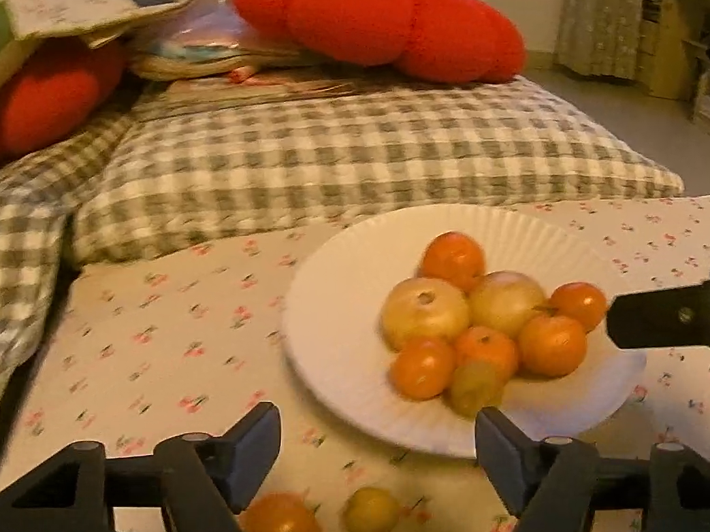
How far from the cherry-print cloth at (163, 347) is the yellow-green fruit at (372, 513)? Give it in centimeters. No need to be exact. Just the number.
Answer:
19
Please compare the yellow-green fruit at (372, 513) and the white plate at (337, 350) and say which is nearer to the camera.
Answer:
yellow-green fruit
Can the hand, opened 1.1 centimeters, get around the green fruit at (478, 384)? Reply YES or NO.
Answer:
NO
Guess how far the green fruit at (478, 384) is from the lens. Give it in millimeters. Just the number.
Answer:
236
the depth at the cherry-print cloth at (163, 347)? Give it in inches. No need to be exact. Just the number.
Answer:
13
